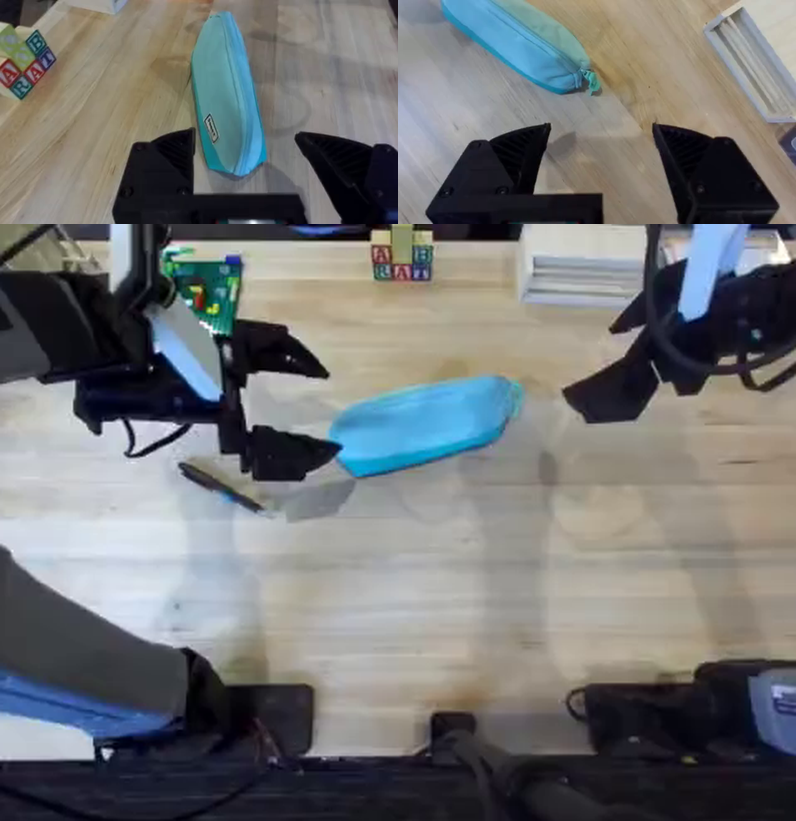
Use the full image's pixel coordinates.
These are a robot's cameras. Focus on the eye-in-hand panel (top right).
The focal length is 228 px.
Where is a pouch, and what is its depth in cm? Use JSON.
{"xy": [523, 43], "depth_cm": 25.6}
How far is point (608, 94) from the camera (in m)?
0.348
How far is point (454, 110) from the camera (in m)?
0.328
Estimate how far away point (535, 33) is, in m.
0.252
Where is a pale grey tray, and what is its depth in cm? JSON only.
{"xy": [756, 65], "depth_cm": 35.5}
